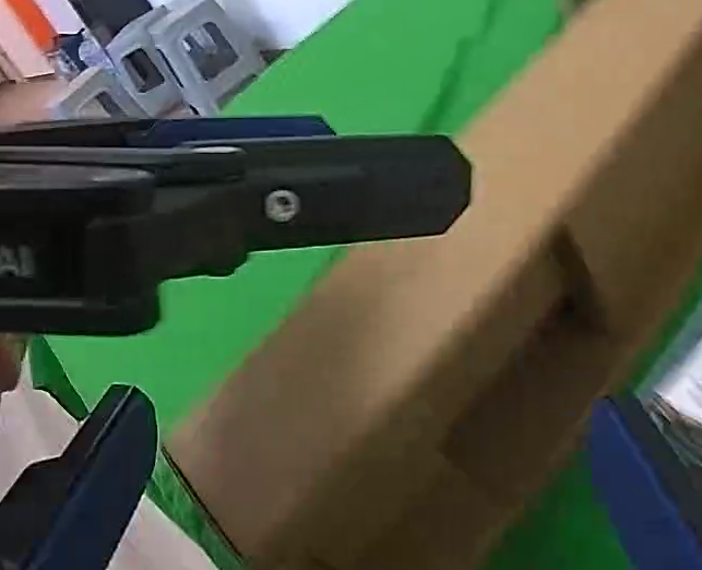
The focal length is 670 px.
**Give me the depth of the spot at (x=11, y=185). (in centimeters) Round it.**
7

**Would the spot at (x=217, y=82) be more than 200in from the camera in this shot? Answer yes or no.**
No

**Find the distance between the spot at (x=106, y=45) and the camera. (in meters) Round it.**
3.29

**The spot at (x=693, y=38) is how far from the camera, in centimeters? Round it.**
19

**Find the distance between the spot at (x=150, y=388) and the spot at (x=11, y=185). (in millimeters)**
298

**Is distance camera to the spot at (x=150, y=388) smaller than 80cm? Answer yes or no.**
Yes

